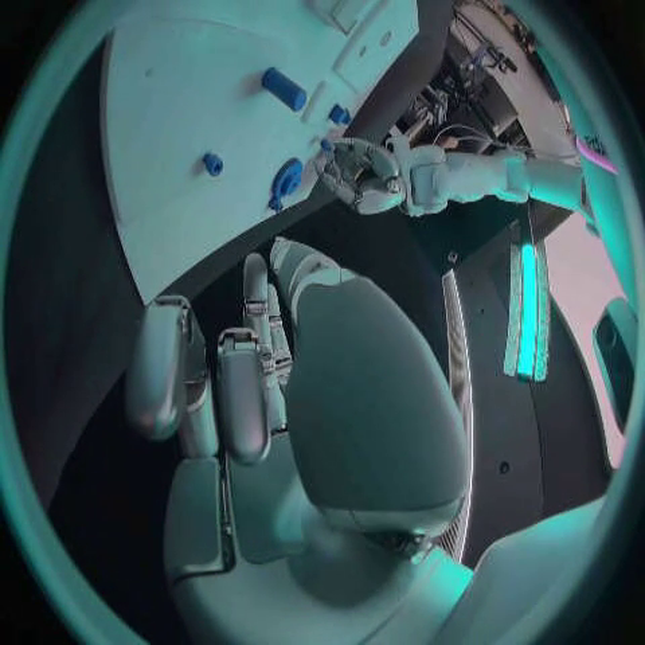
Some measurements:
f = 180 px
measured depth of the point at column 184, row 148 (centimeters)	9.1
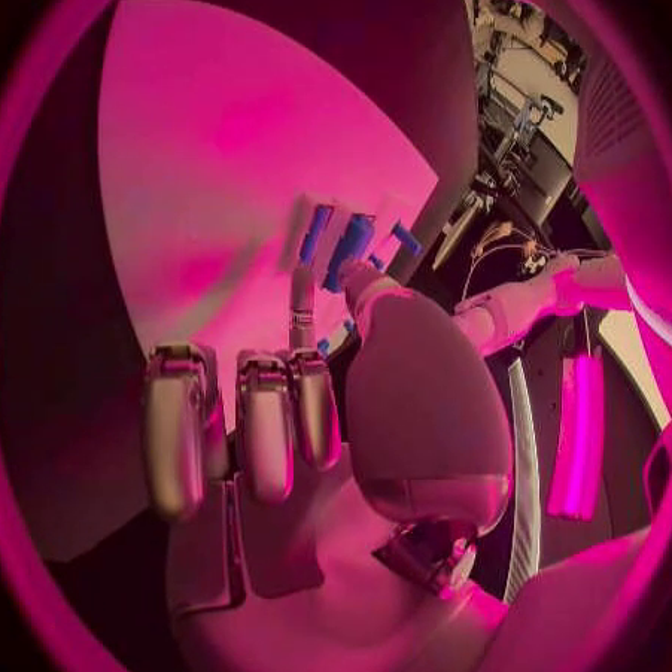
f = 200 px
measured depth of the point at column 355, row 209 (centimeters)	14.3
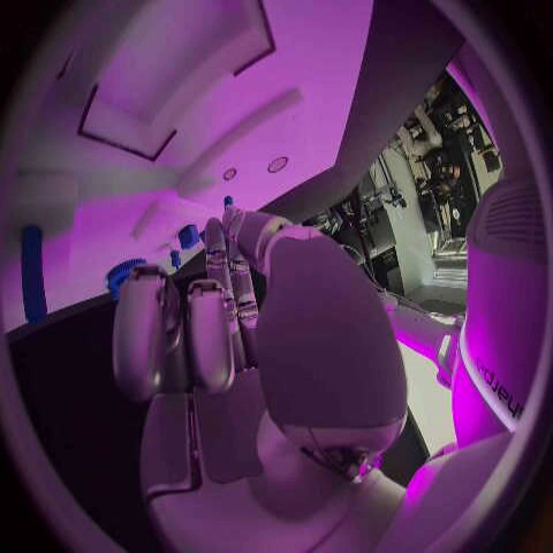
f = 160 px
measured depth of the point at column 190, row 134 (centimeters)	7.1
